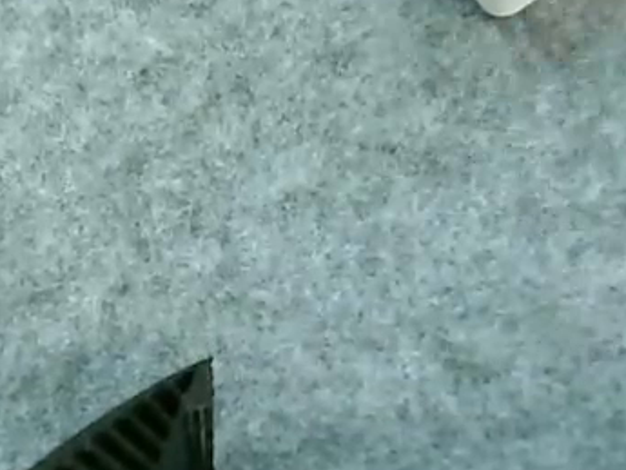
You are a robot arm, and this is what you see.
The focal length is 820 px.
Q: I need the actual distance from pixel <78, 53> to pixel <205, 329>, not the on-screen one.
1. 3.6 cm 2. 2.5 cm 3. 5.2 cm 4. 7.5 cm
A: 3. 5.2 cm
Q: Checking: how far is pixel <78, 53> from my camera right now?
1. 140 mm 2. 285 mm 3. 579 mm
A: 1. 140 mm
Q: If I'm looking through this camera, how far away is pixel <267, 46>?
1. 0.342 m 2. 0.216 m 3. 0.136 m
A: 3. 0.136 m
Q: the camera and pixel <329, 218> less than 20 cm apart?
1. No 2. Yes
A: 2. Yes
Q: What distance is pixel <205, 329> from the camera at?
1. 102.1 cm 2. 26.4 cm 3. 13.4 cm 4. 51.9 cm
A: 3. 13.4 cm
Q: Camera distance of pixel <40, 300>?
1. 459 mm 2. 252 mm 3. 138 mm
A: 3. 138 mm
